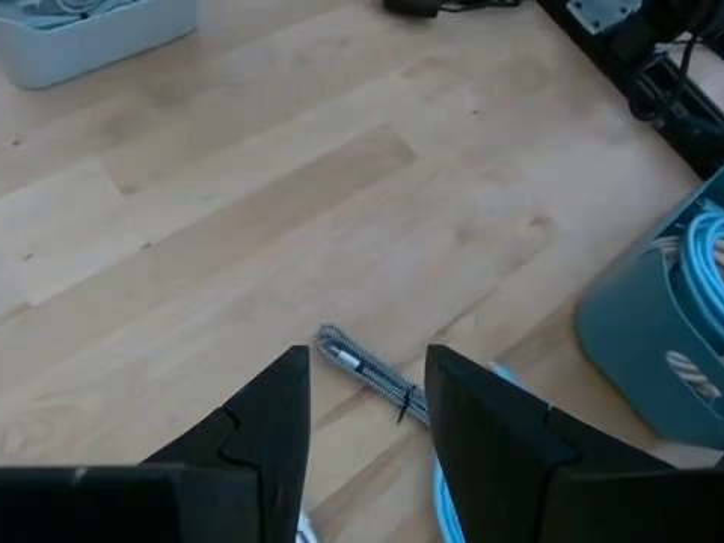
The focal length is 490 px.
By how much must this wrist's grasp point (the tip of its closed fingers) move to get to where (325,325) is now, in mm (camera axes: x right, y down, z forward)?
(-31, 22, 278)

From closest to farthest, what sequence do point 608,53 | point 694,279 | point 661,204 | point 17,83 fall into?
point 17,83 < point 694,279 < point 661,204 < point 608,53

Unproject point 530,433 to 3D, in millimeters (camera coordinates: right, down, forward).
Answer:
(23, 22, 68)

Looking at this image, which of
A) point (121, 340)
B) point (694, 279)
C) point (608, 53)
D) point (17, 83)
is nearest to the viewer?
point (121, 340)

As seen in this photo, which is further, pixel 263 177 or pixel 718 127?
pixel 718 127

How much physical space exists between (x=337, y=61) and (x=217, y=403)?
352 millimetres

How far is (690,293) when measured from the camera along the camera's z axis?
0.451 m

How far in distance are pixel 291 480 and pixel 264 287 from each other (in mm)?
321

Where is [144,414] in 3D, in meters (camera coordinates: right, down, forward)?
(-0.156, 0.102, 0.335)

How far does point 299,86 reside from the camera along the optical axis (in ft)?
1.548

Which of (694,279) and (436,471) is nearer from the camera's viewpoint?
(436,471)

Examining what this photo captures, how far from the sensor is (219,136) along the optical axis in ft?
1.408

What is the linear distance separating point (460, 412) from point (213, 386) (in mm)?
304

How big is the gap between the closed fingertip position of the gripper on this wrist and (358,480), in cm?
28.5

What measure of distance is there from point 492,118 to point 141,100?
0.348m

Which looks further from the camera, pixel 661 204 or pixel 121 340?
pixel 661 204

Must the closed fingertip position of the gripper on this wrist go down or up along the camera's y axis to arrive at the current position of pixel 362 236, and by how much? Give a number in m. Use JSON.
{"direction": "up", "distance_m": 0.051}

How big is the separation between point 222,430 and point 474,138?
0.488 m

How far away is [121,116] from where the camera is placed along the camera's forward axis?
1.344 feet

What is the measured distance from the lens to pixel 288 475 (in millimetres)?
76

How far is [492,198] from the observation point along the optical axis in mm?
487

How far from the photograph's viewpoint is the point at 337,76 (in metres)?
0.489

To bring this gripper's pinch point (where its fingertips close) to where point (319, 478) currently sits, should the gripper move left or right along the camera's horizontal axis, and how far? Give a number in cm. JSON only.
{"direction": "left", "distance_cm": 3.3}

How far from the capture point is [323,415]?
0.370 meters

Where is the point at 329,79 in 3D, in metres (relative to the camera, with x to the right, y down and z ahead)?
(-0.033, -0.191, 0.485)

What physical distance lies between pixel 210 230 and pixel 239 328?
87mm

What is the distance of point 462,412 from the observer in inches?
3.38
